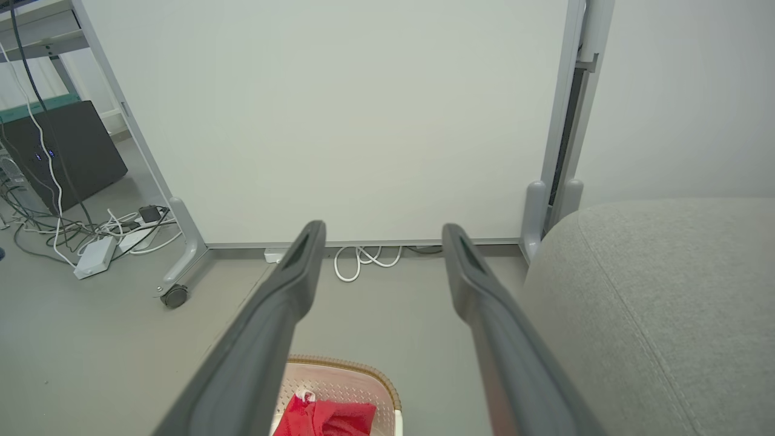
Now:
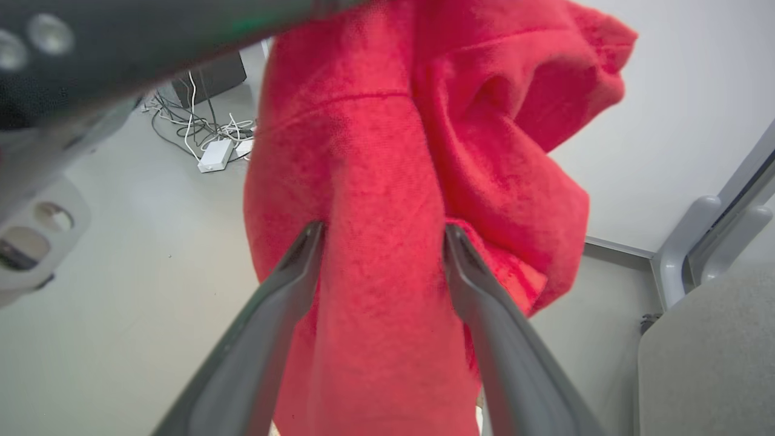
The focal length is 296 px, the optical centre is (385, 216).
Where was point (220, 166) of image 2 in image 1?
[102, 267]
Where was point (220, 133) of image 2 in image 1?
[99, 232]
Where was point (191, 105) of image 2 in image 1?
[58, 210]
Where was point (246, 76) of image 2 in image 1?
[126, 169]
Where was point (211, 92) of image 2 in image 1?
[83, 193]
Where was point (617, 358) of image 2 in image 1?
hidden
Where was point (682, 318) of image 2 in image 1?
[531, 278]
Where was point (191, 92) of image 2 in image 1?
[57, 195]
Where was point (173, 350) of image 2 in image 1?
out of view
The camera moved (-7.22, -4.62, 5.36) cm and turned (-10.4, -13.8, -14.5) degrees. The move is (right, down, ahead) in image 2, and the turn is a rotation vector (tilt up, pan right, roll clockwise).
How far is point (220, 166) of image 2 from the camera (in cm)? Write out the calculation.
Same point in image 1: (102, 267)
Lens distortion: too large to triangulate
Depth by eye: about 112.0 cm
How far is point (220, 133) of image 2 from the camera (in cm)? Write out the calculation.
Same point in image 1: (99, 232)
Lens distortion: too large to triangulate
Depth by eye: about 131.0 cm
